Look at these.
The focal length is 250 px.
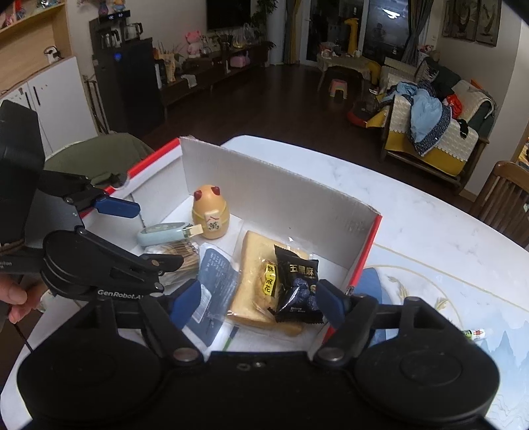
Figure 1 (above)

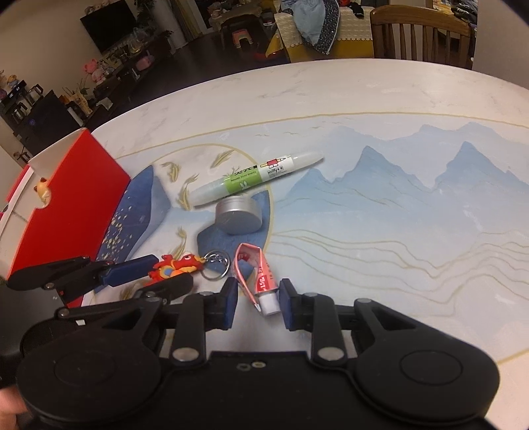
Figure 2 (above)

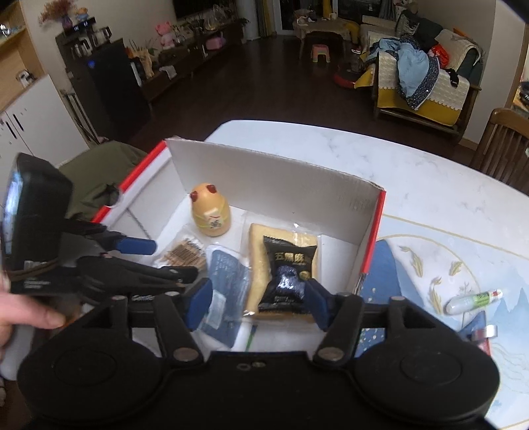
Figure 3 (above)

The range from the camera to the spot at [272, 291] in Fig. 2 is 14.3cm.
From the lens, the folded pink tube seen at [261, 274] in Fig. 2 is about 15.0cm away.
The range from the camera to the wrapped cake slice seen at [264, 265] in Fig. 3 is 25.4cm.
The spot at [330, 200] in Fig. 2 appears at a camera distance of 21.9cm.
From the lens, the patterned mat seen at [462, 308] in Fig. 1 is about 26.2cm away.
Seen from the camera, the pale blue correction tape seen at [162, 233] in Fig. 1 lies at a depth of 29.3cm.
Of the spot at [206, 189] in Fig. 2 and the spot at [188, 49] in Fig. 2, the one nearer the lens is the spot at [206, 189] in Fig. 2.
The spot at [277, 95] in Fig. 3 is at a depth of 202.6cm.
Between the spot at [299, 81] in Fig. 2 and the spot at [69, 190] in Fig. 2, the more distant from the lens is the spot at [299, 81] in Fig. 2.
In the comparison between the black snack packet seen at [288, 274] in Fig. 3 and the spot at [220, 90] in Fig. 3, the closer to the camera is the black snack packet seen at [288, 274] in Fig. 3.
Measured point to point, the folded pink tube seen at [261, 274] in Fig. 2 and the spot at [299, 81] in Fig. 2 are 33.1cm apart.
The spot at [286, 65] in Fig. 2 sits 38.5cm from the camera.
